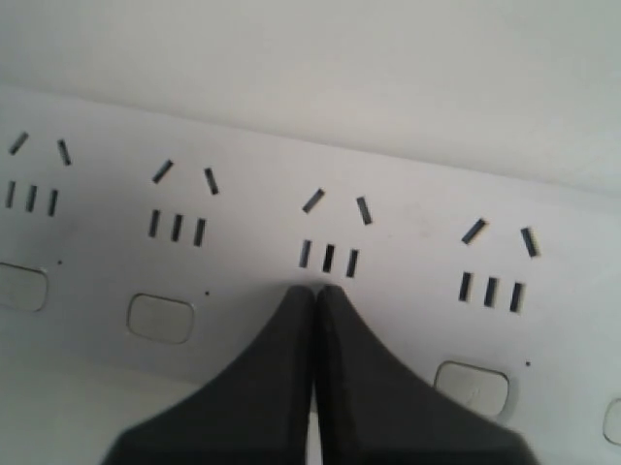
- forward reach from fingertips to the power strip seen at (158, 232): 2.3 centimetres
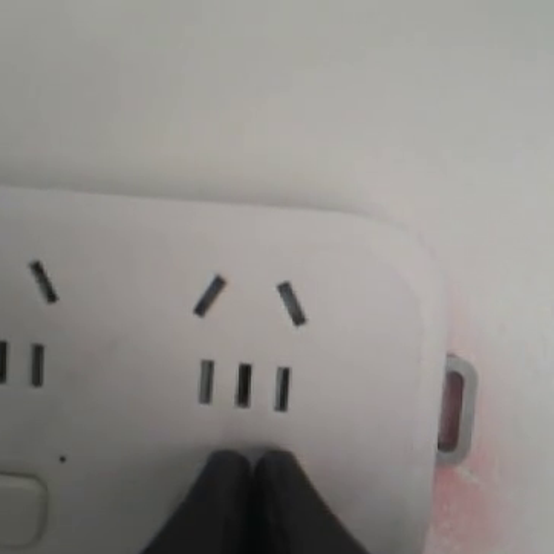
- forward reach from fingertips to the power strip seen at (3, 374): 2.1 centimetres
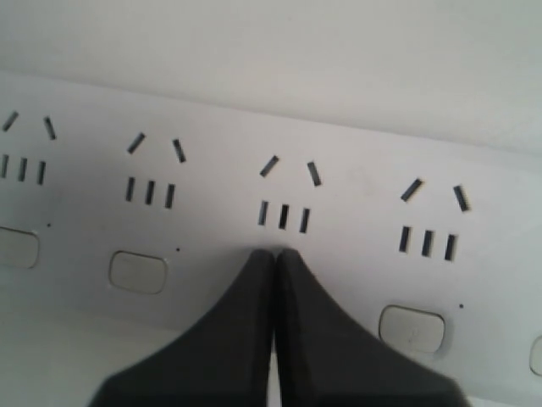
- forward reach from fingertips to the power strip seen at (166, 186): 1.5 centimetres
